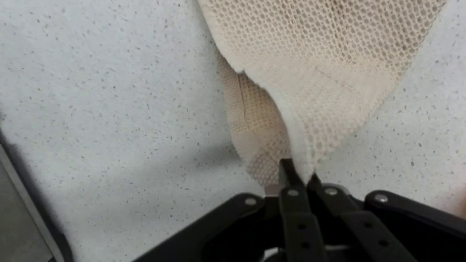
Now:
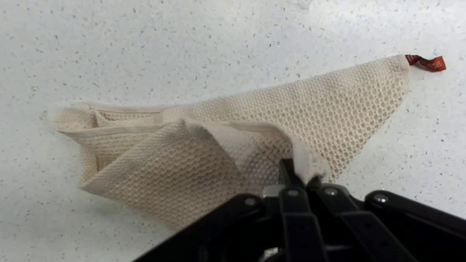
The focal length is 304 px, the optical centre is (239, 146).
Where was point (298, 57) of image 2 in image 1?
out of view
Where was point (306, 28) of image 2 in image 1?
out of view
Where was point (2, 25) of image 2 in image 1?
out of view
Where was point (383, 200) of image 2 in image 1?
on the gripper
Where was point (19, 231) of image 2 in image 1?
[161, 54]
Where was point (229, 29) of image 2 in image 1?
out of view
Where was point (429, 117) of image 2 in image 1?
out of view
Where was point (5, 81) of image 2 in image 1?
out of view
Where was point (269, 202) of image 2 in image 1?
on the gripper
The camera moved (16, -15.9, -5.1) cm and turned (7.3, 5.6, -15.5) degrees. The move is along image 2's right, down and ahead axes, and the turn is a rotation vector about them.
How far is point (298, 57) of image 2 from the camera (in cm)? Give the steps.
Match in image 1: out of view, so can't triangulate
Depth: about 27.2 cm
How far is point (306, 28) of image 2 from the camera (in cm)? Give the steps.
Match in image 1: out of view, so can't triangulate
Depth: about 26.7 cm
